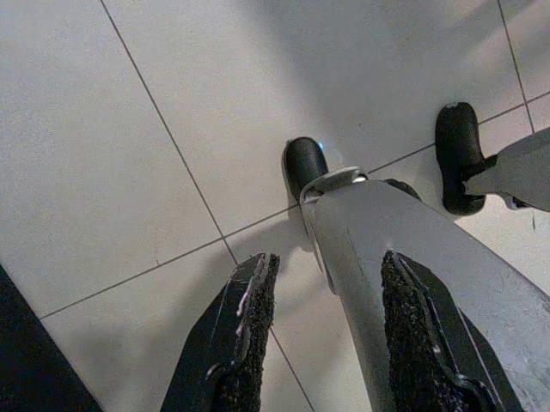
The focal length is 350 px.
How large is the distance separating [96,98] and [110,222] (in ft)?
0.675

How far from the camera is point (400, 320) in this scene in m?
0.093

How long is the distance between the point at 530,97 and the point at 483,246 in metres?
0.643

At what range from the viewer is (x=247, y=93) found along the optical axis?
0.572 metres

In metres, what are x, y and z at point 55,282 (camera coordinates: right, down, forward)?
(-0.392, 0.137, 0.612)

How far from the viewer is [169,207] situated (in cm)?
59.6

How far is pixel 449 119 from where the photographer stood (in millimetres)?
597

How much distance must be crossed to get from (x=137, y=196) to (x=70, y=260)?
16.8 cm

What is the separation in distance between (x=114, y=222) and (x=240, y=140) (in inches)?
10.16

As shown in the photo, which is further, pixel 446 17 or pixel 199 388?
pixel 446 17

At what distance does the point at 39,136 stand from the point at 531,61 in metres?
0.850

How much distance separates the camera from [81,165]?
22.66 inches

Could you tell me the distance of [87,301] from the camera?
2.036 ft

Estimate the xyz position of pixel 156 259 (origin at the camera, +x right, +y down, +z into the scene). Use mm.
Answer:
(-212, 95, 611)

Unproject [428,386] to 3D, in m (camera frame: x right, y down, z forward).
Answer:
(0.032, 0.039, 0.074)

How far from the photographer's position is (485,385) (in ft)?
0.221

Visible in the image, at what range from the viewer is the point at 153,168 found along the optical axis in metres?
0.581

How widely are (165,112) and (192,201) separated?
152mm

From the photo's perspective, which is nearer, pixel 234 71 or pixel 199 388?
pixel 199 388

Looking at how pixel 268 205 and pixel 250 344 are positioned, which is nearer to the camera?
pixel 250 344

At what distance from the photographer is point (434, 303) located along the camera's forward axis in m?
0.085
